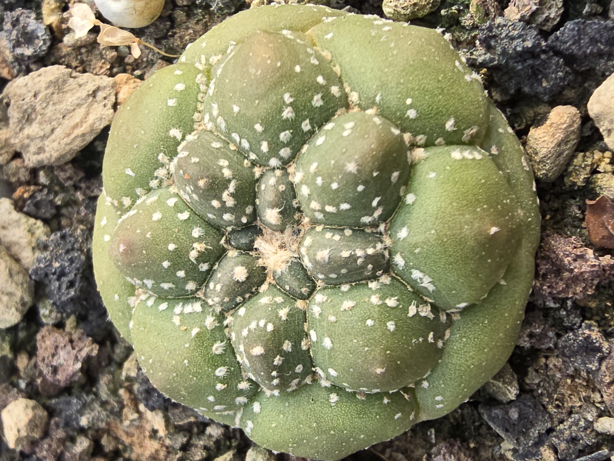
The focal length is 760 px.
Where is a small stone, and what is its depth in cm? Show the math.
Position in the image: (554, 142)
Edge pixels: (538, 178), (569, 106)
Size in pixels = √((569 - 538)² + (178 - 106)²) = 78 px
Physical size ≈ 1.3 cm
Depth = focal length × physical size / size in pixels = 760 × 1.3 / 78 = 12.7 cm
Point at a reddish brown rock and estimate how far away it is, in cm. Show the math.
Position in the image: (63, 354)
Edge pixels: (43, 376), (83, 332)
Size in pixels = √((83 - 43)² + (376 - 332)²) = 59 px
Physical size ≈ 1.2 cm
Depth = focal length × physical size / size in pixels = 760 × 1.2 / 59 = 15.5 cm
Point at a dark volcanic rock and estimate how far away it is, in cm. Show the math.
Position in the image: (72, 280)
Edge pixels: (55, 232), (95, 340)
Size in pixels = √((95 - 55)² + (340 - 232)²) = 115 px
Physical size ≈ 2.4 cm
Depth = focal length × physical size / size in pixels = 760 × 2.4 / 115 = 15.9 cm
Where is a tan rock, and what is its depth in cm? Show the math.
Position in the image: (58, 112)
Edge pixels: (11, 137), (114, 83)
Size in pixels = √((114 - 11)² + (137 - 83)²) = 116 px
Physical size ≈ 2.4 cm
Depth = focal length × physical size / size in pixels = 760 × 2.4 / 116 = 15.7 cm
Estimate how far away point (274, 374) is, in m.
0.116
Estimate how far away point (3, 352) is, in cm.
16.0
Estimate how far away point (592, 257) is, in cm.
12.4
